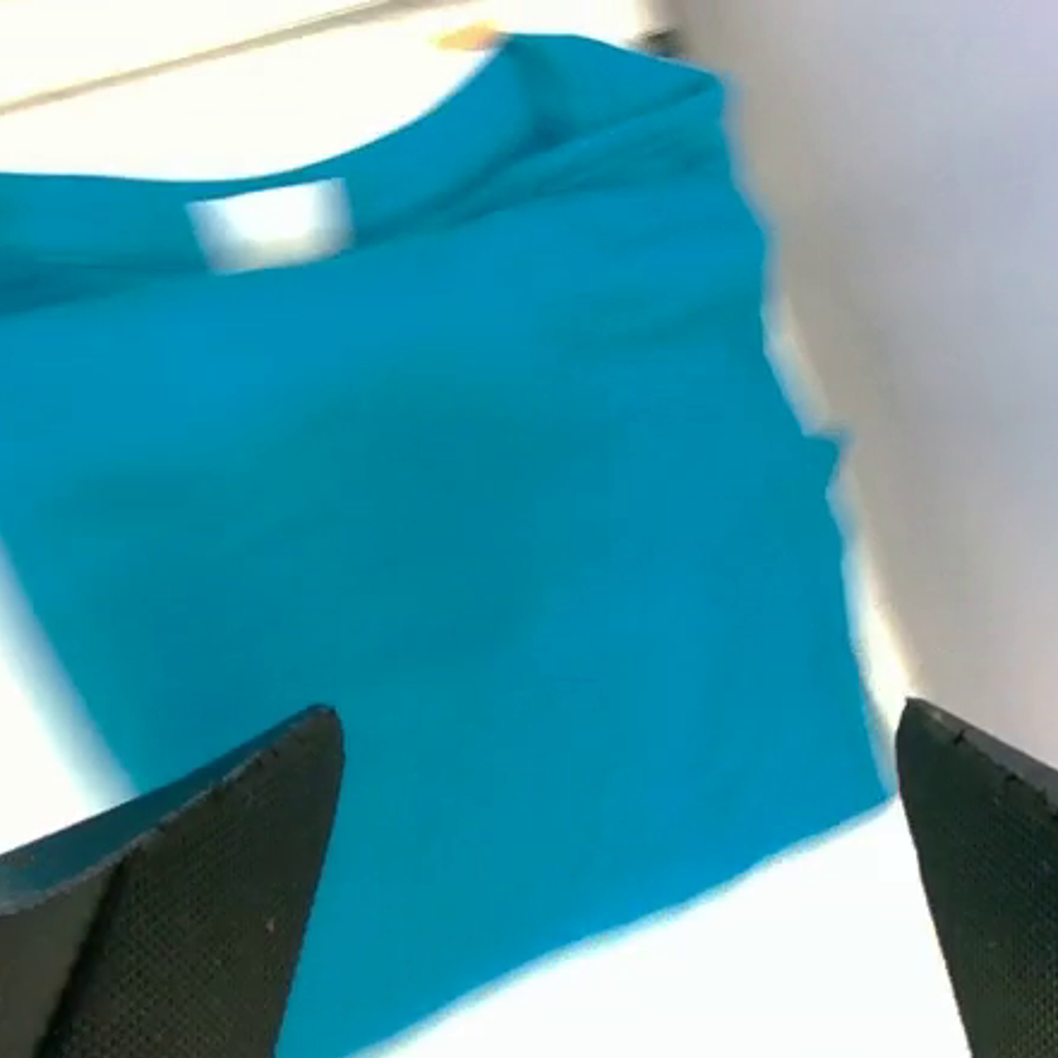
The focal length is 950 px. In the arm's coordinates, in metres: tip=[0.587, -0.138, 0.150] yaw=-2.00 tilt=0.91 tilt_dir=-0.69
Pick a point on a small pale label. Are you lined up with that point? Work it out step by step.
Small pale label: at (277, 226)
Spot straight below the gripper: (493, 651)
Offset right in the picture ≈ -0.056 m
Offset up in the picture ≈ 0.112 m
Picture right, in the arm's axes = (cos(yaw), sin(yaw)) = (cos(-2.00), sin(-2.00)) = (-0.416, -0.909)
Picture up, in the arm's axes = (-sin(yaw), cos(yaw)) = (0.909, -0.416)
Move = offset right × picture right + offset up × picture up = -0.056 × (-0.416, -0.909) + 0.112 × (0.909, -0.416) = (0.125, 0.004) m
New position = tip + move = (0.587, -0.138) + (0.125, 0.004) = (0.712, -0.134) m
Length of the move = √(0.125² + 0.004²) = 0.125 m
Lined up (within 0.02 m)? 0.125 ≥ 0.02, so no
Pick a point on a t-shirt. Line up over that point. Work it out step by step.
T-shirt: at (452, 466)
Spot straight below the gripper: (493, 651)
Offset right in the picture ≈ -0.011 m
Offset up in the picture ≈ 0.050 m
Picture right, in the arm's axes = (cos(yaw), sin(yaw)) = (cos(-2.00), sin(-2.00)) = (-0.416, -0.909)
Picture up, in the arm's axes = (-sin(yaw), cos(yaw)) = (0.909, -0.416)
Move = offset right × picture right + offset up × picture up = -0.011 × (-0.416, -0.909) + 0.050 × (0.909, -0.416) = (0.050, -0.011) m
New position = tip + move = (0.587, -0.138) + (0.050, -0.011) = (0.637, -0.149) m
Length of the move = √(0.050² + (-0.011)²) = 0.051 m
Lined up to begin with (within 0.02 m)? 0.051 ≥ 0.02, so no
